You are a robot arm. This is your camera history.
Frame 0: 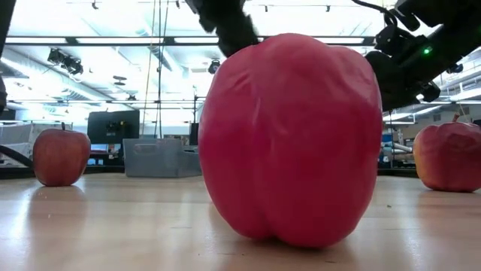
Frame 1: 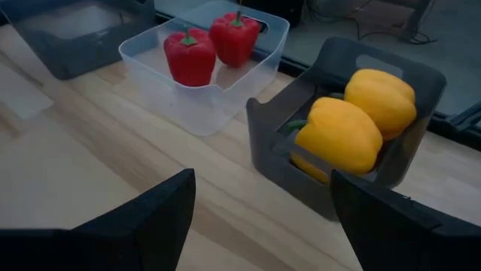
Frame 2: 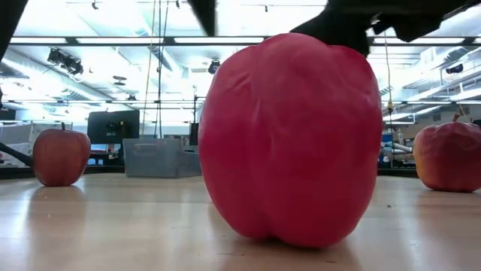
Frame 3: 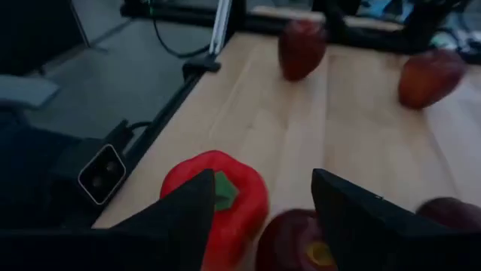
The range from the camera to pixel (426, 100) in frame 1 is 26.2 cm.
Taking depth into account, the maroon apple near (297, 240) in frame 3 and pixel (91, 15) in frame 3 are 270.1 cm apart.
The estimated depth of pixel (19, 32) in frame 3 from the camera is 153.7 cm.
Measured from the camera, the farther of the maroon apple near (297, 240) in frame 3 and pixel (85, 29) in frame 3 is pixel (85, 29) in frame 3.
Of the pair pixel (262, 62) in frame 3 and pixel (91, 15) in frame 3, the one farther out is pixel (91, 15) in frame 3.
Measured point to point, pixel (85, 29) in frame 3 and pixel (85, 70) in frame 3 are 59.2 cm apart.
